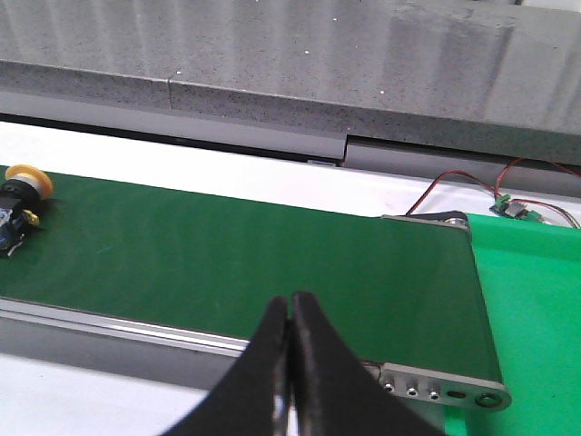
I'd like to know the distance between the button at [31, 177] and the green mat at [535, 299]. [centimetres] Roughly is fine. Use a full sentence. The button at [31, 177] and the green mat at [535, 299] sit about 46 centimetres from each other.
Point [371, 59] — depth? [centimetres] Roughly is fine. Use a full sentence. The depth of point [371, 59] is 65 centimetres.
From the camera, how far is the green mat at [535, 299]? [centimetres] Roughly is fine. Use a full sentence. The z-distance from the camera to the green mat at [535, 299] is 42 centimetres.
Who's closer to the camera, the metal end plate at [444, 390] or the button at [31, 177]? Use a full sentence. Between the metal end plate at [444, 390] and the button at [31, 177], the one that comes first in depth is the metal end plate.
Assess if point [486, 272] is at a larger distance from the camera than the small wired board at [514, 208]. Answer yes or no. No
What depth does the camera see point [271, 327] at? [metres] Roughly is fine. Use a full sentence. Seen from the camera, point [271, 327] lies at a depth of 0.09 metres.
